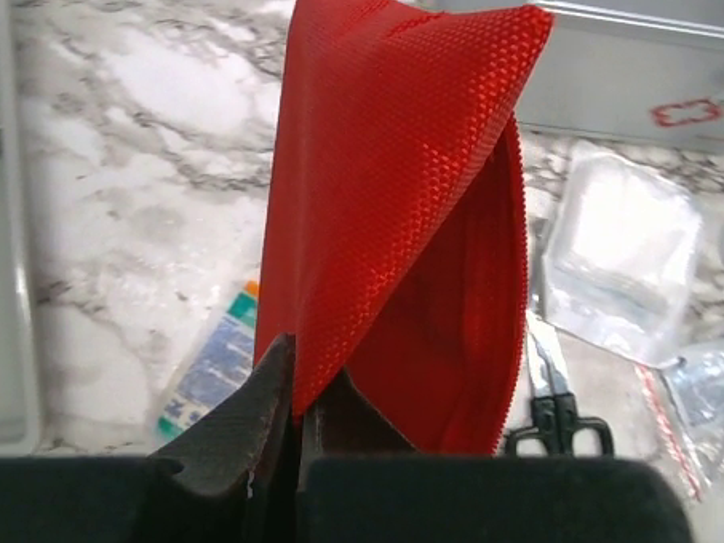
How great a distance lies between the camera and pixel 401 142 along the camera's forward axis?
9.6 centimetres

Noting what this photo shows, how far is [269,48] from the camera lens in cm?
34.6

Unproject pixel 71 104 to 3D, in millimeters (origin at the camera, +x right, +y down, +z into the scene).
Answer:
(-151, -87, 318)

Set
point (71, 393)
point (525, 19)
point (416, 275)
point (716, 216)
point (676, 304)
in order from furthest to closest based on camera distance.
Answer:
point (716, 216), point (676, 304), point (71, 393), point (416, 275), point (525, 19)

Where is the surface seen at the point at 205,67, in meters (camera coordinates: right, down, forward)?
(-0.085, -0.111, 0.336)

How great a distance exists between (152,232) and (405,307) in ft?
0.669

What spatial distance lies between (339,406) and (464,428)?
6.8 centimetres

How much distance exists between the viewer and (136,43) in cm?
33.0

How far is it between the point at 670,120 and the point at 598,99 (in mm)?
54

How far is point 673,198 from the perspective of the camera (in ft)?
1.216

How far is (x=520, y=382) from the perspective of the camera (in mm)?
347

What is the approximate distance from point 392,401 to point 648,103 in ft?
0.822

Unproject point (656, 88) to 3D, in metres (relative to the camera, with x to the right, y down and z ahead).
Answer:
(0.145, -0.090, 0.312)

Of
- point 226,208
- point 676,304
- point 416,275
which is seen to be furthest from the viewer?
point 676,304

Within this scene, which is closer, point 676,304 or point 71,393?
point 71,393

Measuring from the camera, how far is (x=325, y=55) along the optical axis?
124 millimetres

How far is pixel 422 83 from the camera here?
9.5 centimetres

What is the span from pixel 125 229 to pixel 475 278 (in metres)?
0.226

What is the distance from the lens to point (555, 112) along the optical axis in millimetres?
346

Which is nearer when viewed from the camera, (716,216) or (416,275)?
(416,275)

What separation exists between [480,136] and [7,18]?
284 mm

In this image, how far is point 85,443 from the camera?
29.6cm

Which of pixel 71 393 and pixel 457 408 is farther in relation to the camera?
pixel 71 393
